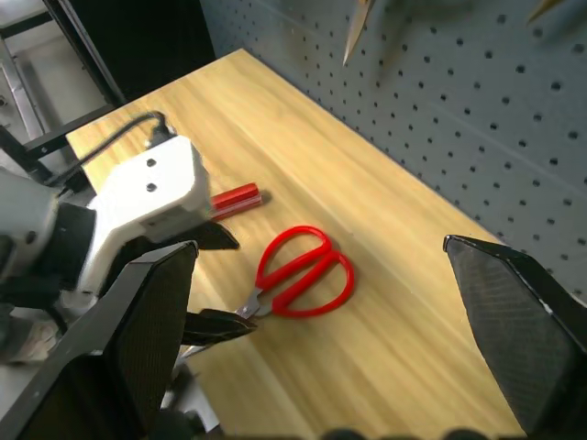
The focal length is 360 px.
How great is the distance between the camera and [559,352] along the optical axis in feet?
0.20

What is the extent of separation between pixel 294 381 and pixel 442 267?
0.16 m

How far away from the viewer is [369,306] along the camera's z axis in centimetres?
31.2

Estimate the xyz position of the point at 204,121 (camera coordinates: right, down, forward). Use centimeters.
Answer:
(-11.6, -13.3, 48.4)

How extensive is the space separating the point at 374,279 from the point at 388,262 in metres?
0.02

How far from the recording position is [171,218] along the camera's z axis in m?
0.18

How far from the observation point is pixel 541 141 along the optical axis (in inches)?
9.78

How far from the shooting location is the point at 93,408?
0.201 feet

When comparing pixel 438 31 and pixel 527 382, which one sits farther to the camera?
pixel 438 31

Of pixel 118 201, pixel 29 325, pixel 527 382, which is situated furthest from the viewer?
pixel 29 325

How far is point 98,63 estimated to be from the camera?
69.6 cm

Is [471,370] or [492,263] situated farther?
[471,370]

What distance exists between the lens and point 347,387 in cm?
27.7

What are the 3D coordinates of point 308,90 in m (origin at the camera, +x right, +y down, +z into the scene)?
(0.024, -0.173, 0.480)

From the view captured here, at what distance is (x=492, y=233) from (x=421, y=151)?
0.336ft

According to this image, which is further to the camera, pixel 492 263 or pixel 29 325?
pixel 29 325

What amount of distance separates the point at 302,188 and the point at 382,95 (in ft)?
0.41

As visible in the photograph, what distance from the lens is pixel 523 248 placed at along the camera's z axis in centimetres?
31.6

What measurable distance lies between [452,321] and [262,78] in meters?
0.41

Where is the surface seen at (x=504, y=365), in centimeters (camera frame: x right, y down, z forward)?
(4.6, 3.1, 7.7)

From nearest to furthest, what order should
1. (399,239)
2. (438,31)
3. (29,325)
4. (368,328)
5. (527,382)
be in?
(527,382) < (438,31) < (368,328) < (399,239) < (29,325)

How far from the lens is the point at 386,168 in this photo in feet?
1.31

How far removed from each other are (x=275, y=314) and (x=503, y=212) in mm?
218
